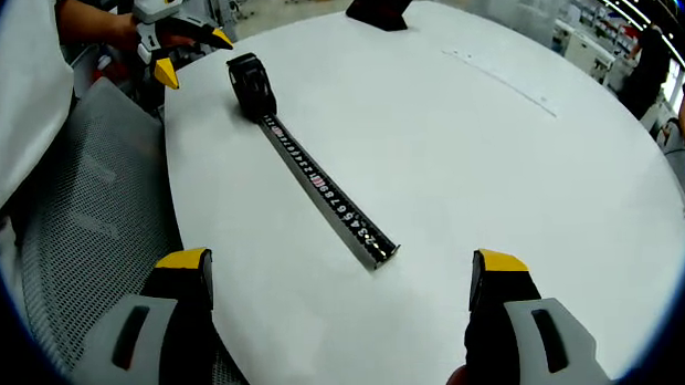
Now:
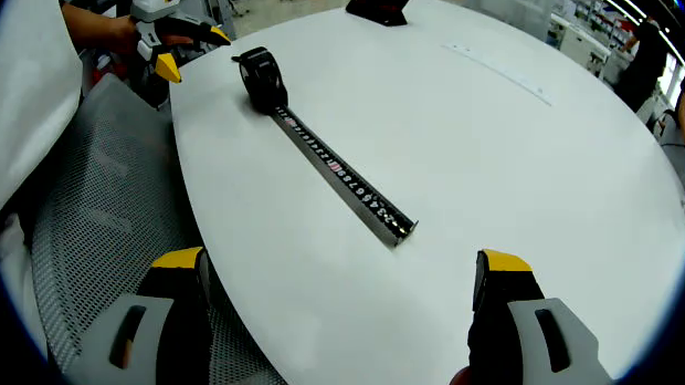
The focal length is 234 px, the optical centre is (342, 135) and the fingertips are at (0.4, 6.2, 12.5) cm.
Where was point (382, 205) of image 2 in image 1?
[364, 224]
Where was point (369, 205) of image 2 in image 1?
[350, 224]
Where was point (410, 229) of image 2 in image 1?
[391, 252]
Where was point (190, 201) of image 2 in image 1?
[174, 207]
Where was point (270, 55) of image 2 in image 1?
[258, 62]
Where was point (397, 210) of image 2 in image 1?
[378, 231]
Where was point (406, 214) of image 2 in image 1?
[388, 236]
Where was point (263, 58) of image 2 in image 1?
[251, 64]
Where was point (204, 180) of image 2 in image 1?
[191, 186]
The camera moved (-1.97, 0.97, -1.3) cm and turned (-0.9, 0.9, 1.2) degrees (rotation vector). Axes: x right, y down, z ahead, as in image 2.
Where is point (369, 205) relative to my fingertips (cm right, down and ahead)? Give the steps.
Match in image 1: (350, 224)
Lens distortion: small
Without the rotation = (350, 224) rotated by (0.9, -0.9, -1.2) degrees = (348, 220)
Parallax in x = 348 - 369 = -21 px
Pixels from centre = 348 - 342 = 6 px
Depth = (focal length × move right - pixels from centre × move ahead) / parallax = (234 × (-1.97) - 6 × (-1.3)) / (-21) = (-460.98 - (-7.8)) / (-21) = -453.18 / (-21) = 21.6 cm
Right of the camera ≈ 2.6 cm
Down from the camera ≈ 6.7 cm
Offset = (right, down, depth) - fingertips = (2.6, 6.7, 21.6) - (0.4, 6.2, 12.5) = (2.2, 0.5, 9.1) cm
Would the fingertips close on that exact spot? no
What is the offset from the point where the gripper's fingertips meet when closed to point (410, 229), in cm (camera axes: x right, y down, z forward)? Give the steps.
Match in image 1: (391, 252)
Lens distortion: large, but it has little effect on this depth
Without the rotation = (391, 252) rotated by (0.9, -0.9, -1.2) degrees = (389, 246)
Parallax in x = 389 - 410 = -21 px
Pixels from centre = 389 - 342 = 47 px
Depth = (focal length × move right - pixels from centre × move ahead) / parallax = (234 × (-1.97) - 47 × (-1.3)) / (-21) = (-460.98 - (-61.1)) / (-21) = -399.88 / (-21) = 19.0 cm
Right of the camera ≈ 6.0 cm
Down from the camera ≈ 8.3 cm
Offset = (right, down, depth) - fingertips = (6.0, 8.3, 19.0) - (0.4, 6.2, 12.5) = (5.6, 2.1, 6.5) cm
Would the fingertips close on that exact spot? no
